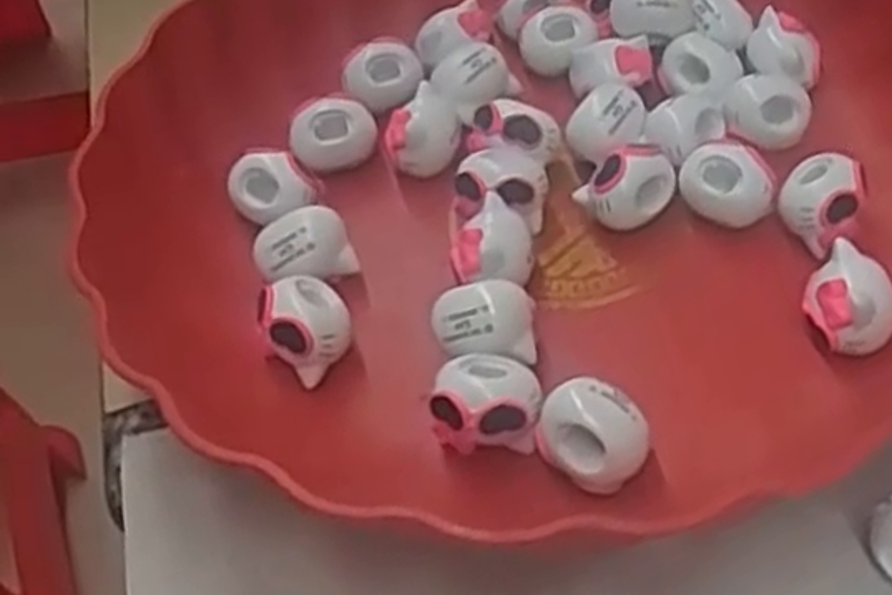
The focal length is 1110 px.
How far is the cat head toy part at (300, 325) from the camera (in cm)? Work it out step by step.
Edges: (270, 283), (339, 360)
True size ≈ 2.6 cm
Apparent size = √((339 − 270)² + (360 − 283)²) = 103 px
Depth = focal length × true size / apparent size = 1110 × 2.6 / 103 = 28.0 cm
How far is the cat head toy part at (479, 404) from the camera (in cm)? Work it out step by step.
Edges: (428, 402), (542, 402)
True size ≈ 2.7 cm
Apparent size = 542 − 428 = 114 px
Depth = focal length × true size / apparent size = 1110 × 2.7 / 114 = 26.3 cm
